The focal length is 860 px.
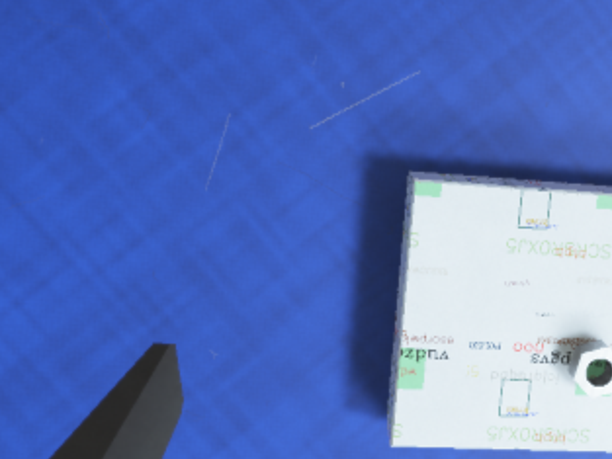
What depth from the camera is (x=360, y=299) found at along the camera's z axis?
308 millimetres

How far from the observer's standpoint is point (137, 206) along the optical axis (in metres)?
0.304

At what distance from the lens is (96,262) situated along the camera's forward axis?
0.308 m

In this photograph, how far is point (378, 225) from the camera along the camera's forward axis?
30.2 centimetres

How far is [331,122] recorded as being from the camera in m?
0.296

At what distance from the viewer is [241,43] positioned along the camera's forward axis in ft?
0.957

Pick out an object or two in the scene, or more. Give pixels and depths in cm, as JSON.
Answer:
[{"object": "nut", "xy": [601, 381], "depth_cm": 28.4}, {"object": "box", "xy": [538, 301], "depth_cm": 28.4}]

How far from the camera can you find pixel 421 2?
28.6 centimetres

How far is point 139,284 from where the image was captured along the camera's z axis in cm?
30.9
